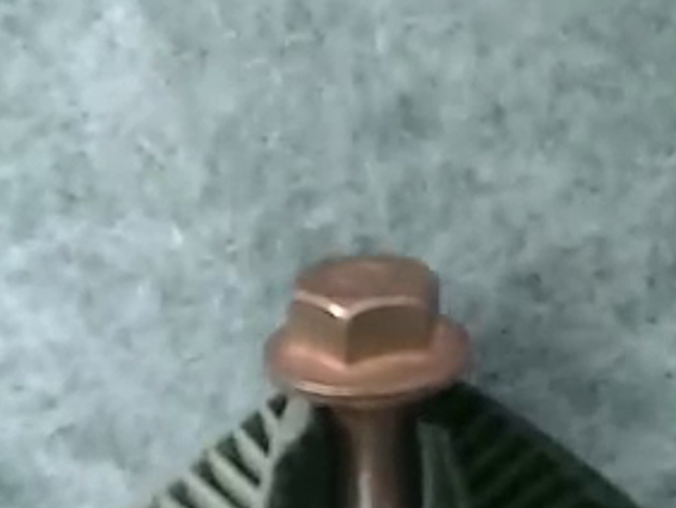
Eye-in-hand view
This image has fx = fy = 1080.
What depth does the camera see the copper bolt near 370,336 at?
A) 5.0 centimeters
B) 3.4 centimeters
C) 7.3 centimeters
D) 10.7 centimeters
D)

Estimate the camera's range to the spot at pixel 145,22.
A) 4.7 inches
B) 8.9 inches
A)

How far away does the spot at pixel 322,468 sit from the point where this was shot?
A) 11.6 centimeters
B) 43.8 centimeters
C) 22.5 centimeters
A)

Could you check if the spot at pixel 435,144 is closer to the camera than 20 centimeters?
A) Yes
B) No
A)

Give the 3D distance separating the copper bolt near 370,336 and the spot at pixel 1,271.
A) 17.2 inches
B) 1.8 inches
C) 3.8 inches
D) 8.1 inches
B)

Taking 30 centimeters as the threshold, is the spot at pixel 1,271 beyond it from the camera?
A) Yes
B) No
B)

